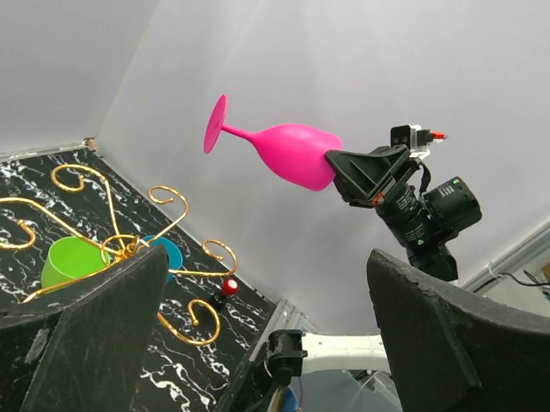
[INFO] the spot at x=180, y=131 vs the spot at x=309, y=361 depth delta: 27.8 centimetres
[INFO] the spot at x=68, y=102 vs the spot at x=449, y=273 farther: the spot at x=68, y=102
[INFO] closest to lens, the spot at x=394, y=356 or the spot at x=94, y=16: the spot at x=394, y=356
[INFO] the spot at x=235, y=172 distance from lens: 89.1 centimetres
